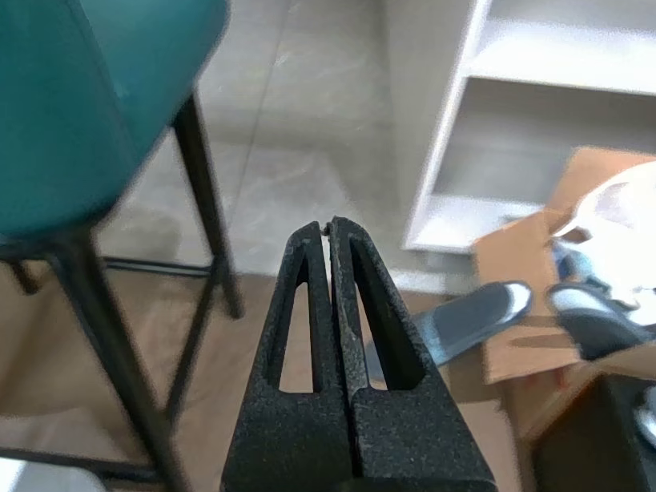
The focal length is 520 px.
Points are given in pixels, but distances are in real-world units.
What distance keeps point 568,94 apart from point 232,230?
2.510 feet

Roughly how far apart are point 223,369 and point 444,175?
24.27 inches

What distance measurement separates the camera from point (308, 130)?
4.600ft

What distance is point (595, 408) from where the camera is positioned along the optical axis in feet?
2.172

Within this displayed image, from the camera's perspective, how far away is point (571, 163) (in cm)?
81.8

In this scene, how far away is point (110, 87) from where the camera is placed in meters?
0.299

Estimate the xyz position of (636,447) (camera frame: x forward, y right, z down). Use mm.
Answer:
(578, 333, 219)

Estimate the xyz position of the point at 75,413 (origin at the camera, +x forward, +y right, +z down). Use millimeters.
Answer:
(780, -399, 264)

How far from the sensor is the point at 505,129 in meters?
1.184

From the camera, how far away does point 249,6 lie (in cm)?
194.0

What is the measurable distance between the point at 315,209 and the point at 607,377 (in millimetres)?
683

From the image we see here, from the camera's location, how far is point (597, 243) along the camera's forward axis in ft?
2.612

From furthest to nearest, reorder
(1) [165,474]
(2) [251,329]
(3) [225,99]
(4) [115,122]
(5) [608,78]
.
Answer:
(3) [225,99] → (2) [251,329] → (5) [608,78] → (1) [165,474] → (4) [115,122]

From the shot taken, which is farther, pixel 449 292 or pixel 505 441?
pixel 449 292

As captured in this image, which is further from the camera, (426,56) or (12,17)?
(426,56)

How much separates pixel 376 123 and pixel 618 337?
3.153 feet

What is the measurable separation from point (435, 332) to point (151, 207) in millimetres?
676

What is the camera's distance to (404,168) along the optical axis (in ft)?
3.476

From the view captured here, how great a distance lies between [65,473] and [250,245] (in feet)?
2.085

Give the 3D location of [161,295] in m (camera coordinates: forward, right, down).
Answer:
(0.958, -0.318, 0.093)

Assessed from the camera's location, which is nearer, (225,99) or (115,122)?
(115,122)

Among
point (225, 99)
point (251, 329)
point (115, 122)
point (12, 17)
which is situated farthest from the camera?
point (225, 99)

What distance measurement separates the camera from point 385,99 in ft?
5.058
